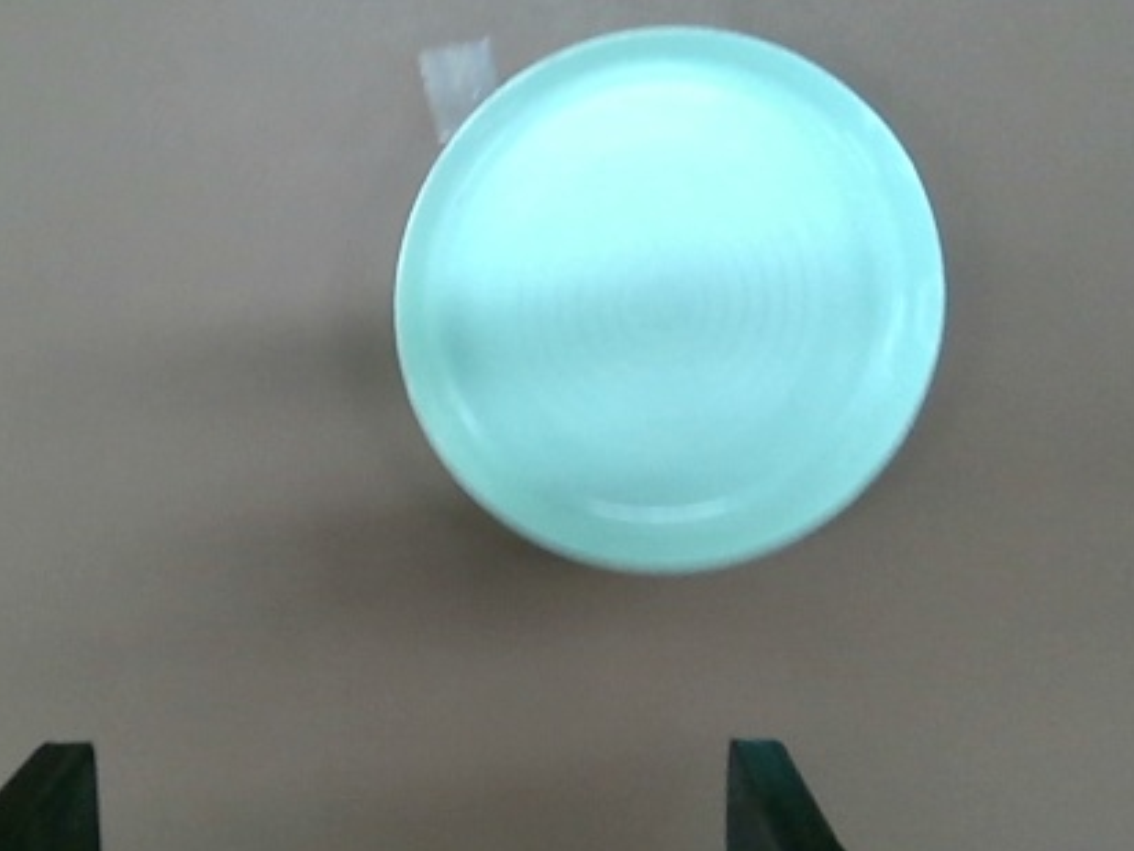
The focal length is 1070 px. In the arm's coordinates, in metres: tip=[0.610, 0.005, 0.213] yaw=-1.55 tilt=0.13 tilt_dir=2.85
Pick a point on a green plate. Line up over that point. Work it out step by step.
Green plate: pixel (672, 274)
Where the gripper would land: (476, 410)
Error right in the picture ≈ 0.068 m
Error up in the picture ≈ 0.048 m
Picture right, in the arm's axes = (cos(yaw), sin(yaw)) = (cos(-1.55), sin(-1.55)) = (0.021, -1.000)
Picture up, in the arm's axes = (-sin(yaw), cos(yaw)) = (1.000, 0.021)
Move = error right · picture right + error up · picture up = 0.068 · (0.021, -1.000) + 0.048 · (1.000, 0.021) = (0.049, -0.067) m
Goal = tip + move = (0.610, 0.005) + (0.049, -0.067) = (0.659, -0.062) m
Distance to move = √(0.049² + (-0.067)²) = 0.083 m
Lined up before moving (within 0.02 m)? 0.083 ≥ 0.02, so no
